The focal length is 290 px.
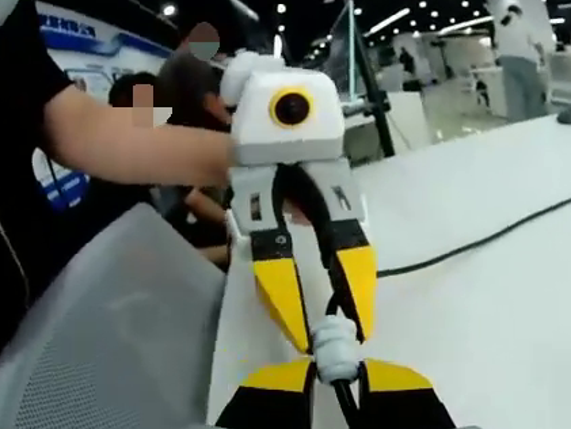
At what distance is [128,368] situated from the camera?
204 millimetres

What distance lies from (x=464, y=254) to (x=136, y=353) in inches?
13.98

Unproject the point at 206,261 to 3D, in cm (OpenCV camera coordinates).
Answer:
(-11.8, 6.8, 41.3)

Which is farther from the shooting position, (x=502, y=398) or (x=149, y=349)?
(x=149, y=349)

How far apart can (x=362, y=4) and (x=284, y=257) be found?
5.40 metres

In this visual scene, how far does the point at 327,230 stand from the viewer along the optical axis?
165mm

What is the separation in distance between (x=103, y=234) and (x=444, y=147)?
0.70 meters

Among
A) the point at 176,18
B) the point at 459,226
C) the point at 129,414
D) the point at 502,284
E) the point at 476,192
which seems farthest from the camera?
the point at 176,18

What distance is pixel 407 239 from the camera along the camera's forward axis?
0.34 meters

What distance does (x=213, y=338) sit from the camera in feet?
1.03

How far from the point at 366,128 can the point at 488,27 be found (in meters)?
4.17

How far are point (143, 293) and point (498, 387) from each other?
0.34m

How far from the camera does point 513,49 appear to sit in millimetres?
2342

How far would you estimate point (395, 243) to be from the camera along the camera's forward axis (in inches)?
13.43

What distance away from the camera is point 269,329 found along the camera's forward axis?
284mm

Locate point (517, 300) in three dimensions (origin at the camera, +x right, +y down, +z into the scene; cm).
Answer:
(20.5, 7.8, 18.7)

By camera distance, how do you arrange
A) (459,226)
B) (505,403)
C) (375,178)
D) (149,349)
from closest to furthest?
(505,403)
(149,349)
(459,226)
(375,178)

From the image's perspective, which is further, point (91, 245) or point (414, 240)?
point (414, 240)

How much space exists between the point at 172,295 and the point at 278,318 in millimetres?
233

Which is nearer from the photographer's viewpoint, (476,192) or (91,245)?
(91,245)

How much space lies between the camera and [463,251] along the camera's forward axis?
10.89 inches

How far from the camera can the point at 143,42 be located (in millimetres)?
2479

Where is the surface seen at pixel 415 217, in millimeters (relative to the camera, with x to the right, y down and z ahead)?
(184, 4, 378)
